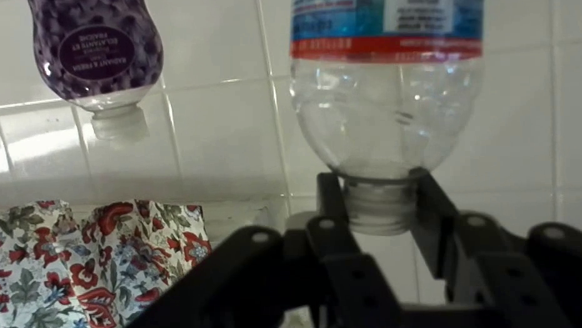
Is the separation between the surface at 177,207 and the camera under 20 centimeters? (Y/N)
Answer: N
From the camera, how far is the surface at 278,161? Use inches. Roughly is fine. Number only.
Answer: 16
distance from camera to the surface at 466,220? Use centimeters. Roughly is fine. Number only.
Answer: 13
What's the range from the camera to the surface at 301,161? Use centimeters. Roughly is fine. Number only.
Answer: 41
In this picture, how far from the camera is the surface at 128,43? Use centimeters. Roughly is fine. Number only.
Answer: 24
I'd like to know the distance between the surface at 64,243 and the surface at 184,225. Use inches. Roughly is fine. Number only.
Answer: 4
